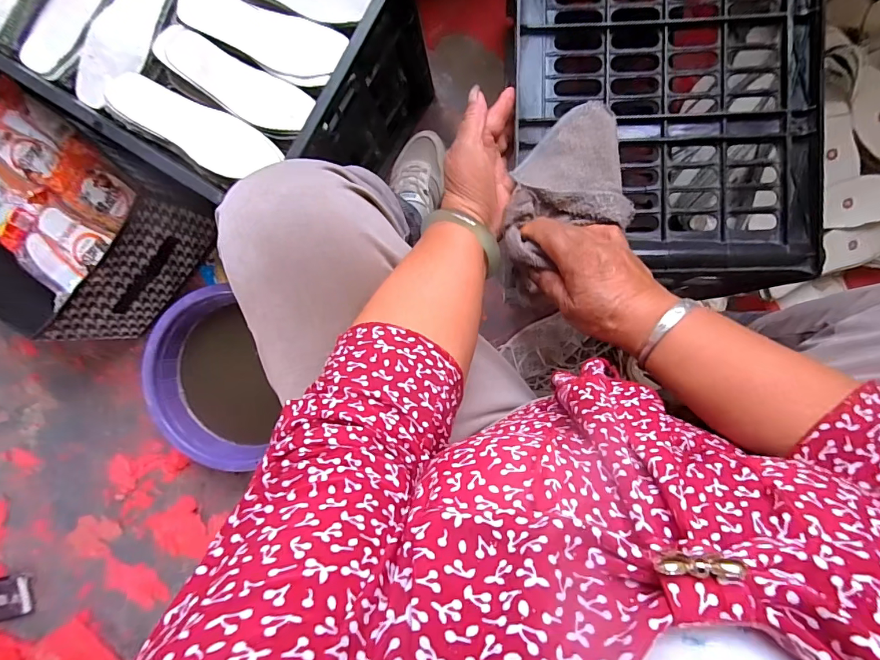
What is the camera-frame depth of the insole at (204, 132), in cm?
50.8
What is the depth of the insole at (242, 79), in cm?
51.9
